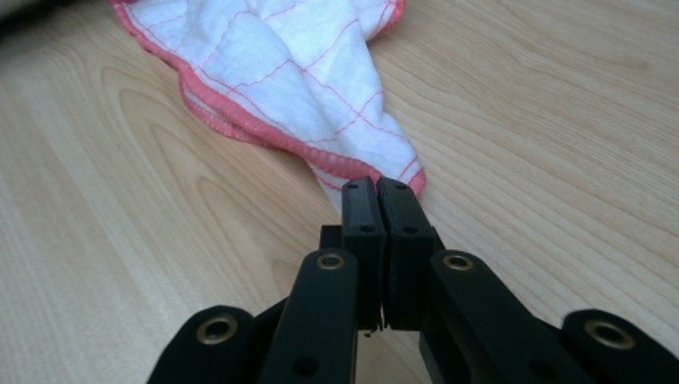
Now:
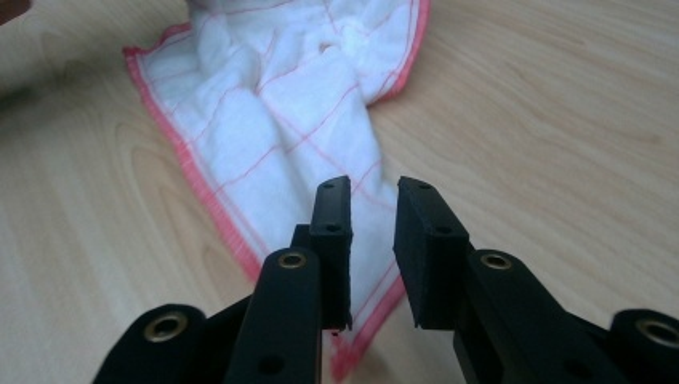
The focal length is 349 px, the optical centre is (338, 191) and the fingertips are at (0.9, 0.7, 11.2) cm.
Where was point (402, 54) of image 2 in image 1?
out of view
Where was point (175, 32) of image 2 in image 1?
out of view
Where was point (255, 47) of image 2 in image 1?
out of view
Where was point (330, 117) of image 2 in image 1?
[330, 50]
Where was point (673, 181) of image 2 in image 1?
[661, 102]
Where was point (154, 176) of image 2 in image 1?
[144, 115]
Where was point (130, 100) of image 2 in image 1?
[115, 45]
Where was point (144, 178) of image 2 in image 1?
[134, 117]
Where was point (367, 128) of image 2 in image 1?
[368, 60]
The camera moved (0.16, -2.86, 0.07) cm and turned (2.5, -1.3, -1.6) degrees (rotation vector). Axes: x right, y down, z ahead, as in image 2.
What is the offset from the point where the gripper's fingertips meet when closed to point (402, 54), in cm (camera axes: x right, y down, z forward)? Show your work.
Same point in image 1: out of view, so can't triangulate
Depth by eye ≈ 21.6 cm
Right of the camera = (x − centre x) × depth ÷ focal length = (402 − 338) × 21.6 ÷ 349 = 4.0 cm
Down from the camera = (y − centre y) × depth ÷ focal length = (54 − 191) × 21.6 ÷ 349 = -8.5 cm
From the fingertips = (right, down, depth) − fingertips = (4.0, -8.5, 21.6) − (0.9, 0.7, 11.2) = (3.1, -9.2, 10.4) cm
If I closed now, would that point be between the fingertips? no
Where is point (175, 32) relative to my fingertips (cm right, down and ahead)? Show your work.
Same point in image 1: out of view, so can't triangulate
Depth by eye ≈ 26.4 cm
Right of the camera ≈ -12.5 cm
Down from the camera ≈ -12.1 cm
From the fingertips = (right, down, depth) − fingertips = (-12.5, -12.1, 26.4) − (0.9, 0.7, 11.2) = (-13.4, -12.8, 15.2) cm
If I closed now, would that point be between the fingertips? no
